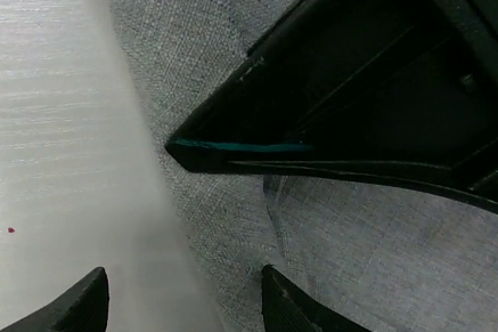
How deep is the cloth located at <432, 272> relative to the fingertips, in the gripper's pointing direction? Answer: 0.030 m
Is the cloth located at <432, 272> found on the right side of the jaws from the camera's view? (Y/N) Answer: Y
